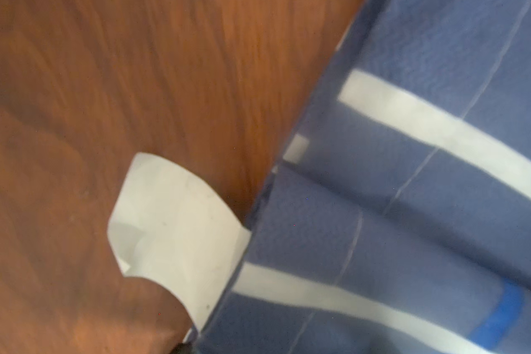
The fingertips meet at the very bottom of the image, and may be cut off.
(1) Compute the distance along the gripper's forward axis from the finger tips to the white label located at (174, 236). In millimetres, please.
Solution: About 10mm.
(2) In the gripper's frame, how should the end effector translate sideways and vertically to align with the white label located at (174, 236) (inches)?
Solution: It's 1.4in to the left and 1.3in up in the gripper's frame.
